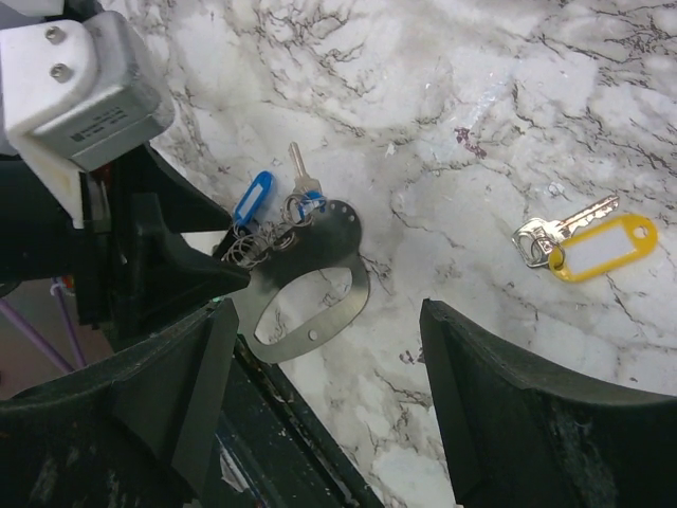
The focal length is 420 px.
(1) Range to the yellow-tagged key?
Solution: 20.0 cm
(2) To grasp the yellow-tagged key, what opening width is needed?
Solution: 2.2 cm
